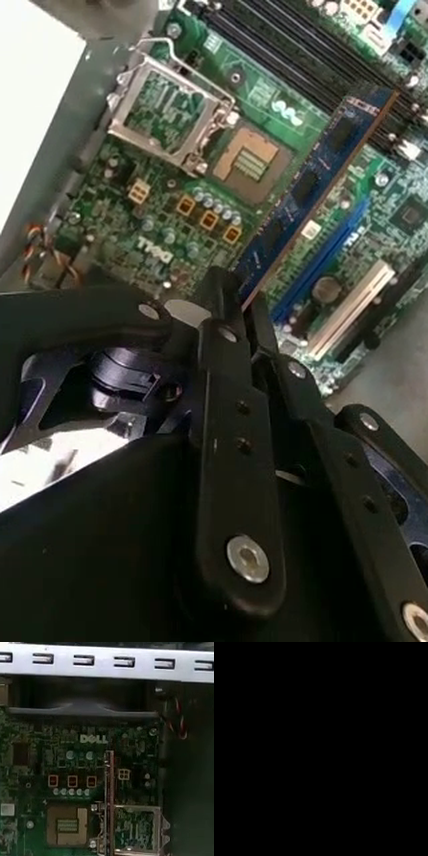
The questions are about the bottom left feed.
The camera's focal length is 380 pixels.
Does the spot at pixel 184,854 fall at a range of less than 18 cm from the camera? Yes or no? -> no
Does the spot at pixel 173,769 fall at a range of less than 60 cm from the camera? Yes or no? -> yes
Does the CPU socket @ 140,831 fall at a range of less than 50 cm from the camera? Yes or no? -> yes
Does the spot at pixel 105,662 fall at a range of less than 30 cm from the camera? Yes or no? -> yes
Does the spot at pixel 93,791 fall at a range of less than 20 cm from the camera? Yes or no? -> no
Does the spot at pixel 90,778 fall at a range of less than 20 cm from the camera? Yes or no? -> no
